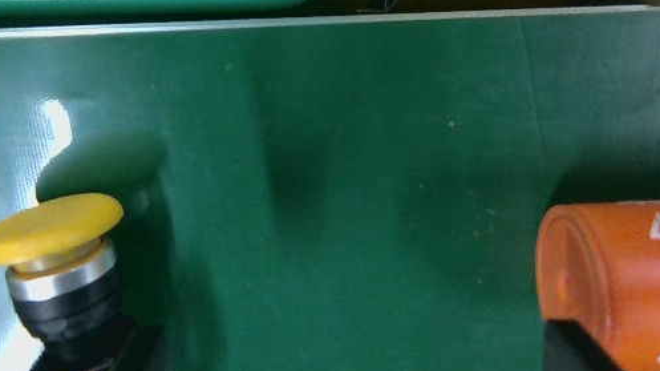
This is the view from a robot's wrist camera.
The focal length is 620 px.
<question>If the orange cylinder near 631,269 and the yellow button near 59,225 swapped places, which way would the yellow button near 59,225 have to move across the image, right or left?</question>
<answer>right</answer>
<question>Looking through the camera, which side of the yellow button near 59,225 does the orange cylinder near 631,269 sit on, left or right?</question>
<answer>right</answer>
